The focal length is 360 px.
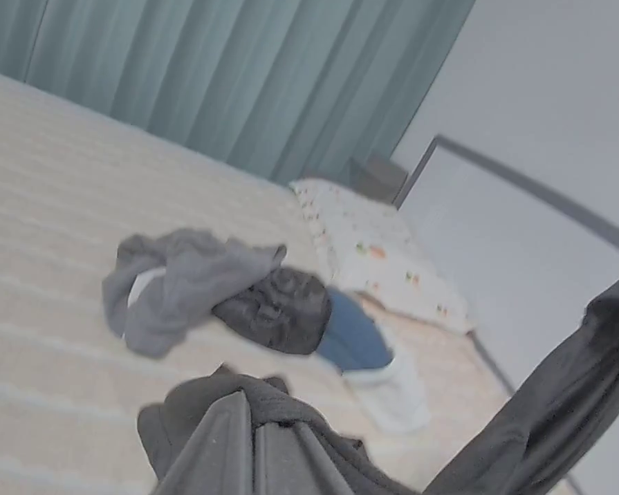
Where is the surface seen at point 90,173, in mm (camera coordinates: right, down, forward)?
(-484, -161, 693)

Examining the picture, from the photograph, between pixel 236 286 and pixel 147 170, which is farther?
pixel 147 170

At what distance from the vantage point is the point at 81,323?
15.23 inches

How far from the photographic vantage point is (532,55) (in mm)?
1059

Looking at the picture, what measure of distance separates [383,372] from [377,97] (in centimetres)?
141.9

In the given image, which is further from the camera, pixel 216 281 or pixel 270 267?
pixel 270 267

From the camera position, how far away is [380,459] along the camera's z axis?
46.5cm

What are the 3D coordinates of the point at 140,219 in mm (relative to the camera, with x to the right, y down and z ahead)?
(-333, -53, 657)

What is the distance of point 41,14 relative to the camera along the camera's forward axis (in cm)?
103.8

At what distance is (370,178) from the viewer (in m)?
1.62

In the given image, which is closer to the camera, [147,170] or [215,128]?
[147,170]

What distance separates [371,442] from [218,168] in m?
0.99

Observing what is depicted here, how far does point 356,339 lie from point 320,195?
0.72 meters

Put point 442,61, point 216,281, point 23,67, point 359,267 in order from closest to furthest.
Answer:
point 216,281
point 359,267
point 23,67
point 442,61

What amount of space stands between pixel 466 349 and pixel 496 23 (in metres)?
1.27

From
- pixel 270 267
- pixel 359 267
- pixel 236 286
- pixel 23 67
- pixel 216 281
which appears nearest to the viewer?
pixel 216 281

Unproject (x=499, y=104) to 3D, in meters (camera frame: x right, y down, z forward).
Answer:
(0.686, -0.491, 1.162)

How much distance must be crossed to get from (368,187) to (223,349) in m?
1.25

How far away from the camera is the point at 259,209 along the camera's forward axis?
1.04 meters

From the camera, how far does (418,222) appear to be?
1.33 meters

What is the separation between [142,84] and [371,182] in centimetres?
108.7

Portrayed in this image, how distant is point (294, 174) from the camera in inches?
67.68

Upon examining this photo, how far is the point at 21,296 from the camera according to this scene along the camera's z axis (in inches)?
14.10
